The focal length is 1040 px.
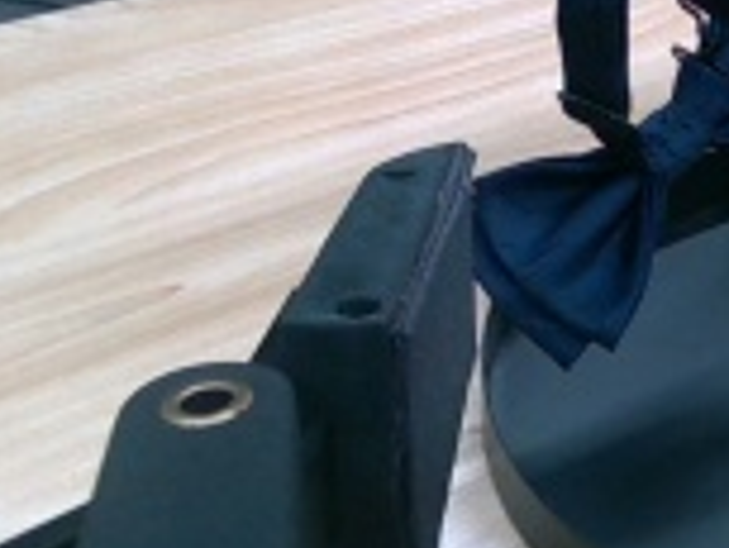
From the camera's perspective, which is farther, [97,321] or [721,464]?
[97,321]

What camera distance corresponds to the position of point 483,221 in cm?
25.5

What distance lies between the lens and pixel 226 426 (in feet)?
0.23

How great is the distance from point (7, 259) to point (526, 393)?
0.18m

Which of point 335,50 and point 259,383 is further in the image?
point 335,50

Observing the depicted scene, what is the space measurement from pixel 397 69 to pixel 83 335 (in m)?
0.17

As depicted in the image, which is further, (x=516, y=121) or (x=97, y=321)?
(x=516, y=121)

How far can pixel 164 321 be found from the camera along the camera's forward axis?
0.35m

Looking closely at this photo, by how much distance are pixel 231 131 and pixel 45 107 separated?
7.4 centimetres

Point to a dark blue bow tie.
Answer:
(650, 159)

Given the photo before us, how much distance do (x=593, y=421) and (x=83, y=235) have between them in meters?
0.19

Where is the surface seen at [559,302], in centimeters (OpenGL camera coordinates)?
(4.7, -0.7, -24.8)

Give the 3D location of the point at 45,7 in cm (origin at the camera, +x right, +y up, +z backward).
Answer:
(-44.2, 38.0, -154.7)

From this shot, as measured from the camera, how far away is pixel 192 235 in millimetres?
379

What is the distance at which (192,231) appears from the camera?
1.248 ft

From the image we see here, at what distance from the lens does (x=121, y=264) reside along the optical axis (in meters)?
0.37

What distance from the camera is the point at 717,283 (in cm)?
34.1

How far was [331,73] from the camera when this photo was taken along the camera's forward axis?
43.4cm
